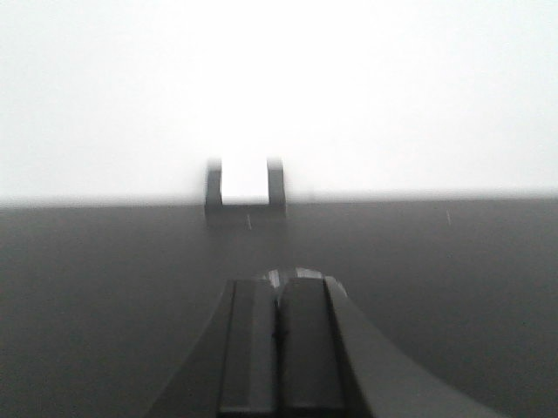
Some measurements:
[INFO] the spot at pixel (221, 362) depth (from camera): 82 millimeters
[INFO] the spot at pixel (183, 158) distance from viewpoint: 832 millimeters
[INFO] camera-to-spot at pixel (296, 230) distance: 680 millimeters
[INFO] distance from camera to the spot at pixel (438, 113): 822 millimeters
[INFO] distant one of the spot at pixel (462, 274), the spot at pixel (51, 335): the spot at pixel (462, 274)
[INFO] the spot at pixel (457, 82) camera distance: 806 millimeters
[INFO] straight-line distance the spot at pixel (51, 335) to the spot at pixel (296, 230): 367 millimeters
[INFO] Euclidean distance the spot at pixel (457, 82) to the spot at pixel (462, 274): 424 millimeters
